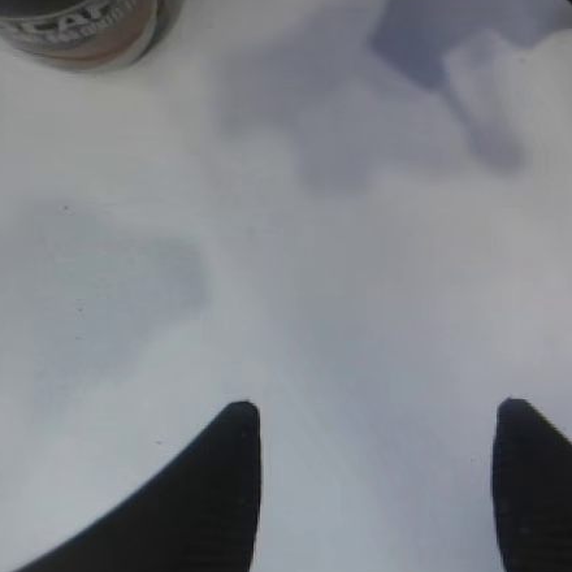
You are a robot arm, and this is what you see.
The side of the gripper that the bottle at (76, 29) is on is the left.
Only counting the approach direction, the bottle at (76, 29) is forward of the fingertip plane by 3.4 inches.
